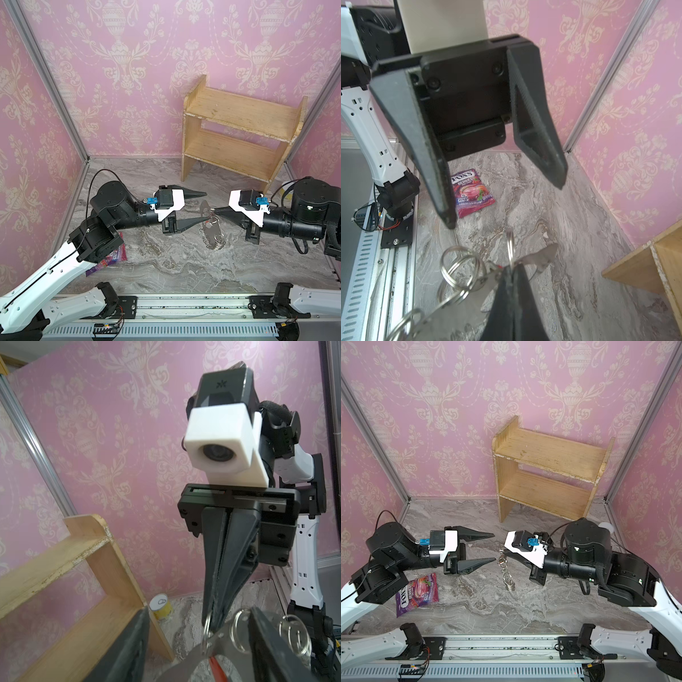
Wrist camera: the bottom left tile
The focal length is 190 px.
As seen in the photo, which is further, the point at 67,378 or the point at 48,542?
the point at 48,542

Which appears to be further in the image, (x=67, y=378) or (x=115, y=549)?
(x=67, y=378)

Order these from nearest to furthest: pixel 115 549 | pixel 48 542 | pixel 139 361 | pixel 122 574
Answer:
pixel 115 549 → pixel 122 574 → pixel 139 361 → pixel 48 542

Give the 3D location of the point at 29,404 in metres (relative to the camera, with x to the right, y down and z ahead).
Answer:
(-0.486, -0.350, 0.748)

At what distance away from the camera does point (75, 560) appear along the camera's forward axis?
431 millimetres

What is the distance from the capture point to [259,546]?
0.529ft

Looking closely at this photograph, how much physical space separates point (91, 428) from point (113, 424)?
85 mm

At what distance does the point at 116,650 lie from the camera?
0.073 m

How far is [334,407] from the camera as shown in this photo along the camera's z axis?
48.1 centimetres

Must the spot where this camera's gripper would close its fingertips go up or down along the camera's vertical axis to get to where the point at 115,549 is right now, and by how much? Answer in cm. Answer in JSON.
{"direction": "down", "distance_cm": 3.7}

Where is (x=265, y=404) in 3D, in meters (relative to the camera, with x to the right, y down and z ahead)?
(0.107, -0.112, 0.200)

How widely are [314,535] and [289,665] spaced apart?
442 millimetres

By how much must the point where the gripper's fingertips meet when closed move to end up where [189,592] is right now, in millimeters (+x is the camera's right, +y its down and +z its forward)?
(80, 302, 799)

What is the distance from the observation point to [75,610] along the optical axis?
802mm

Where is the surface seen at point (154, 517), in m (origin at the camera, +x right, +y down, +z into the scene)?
(-0.057, 0.024, 0.795)

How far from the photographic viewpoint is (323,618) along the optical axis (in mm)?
379

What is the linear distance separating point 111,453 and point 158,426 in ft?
0.656

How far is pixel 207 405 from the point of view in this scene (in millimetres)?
99

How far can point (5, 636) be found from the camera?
23.62 inches

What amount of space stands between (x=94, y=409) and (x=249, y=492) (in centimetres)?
70.6

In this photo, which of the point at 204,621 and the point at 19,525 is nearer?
the point at 204,621

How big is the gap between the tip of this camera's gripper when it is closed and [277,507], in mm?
101

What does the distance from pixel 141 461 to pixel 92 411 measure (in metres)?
0.223

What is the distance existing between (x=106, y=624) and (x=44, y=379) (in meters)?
0.752

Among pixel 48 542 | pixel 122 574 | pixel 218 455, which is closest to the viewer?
pixel 218 455

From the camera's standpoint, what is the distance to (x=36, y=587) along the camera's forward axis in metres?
0.387

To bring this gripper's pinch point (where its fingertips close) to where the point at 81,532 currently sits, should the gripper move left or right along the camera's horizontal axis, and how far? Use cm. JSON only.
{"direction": "left", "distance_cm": 24.9}
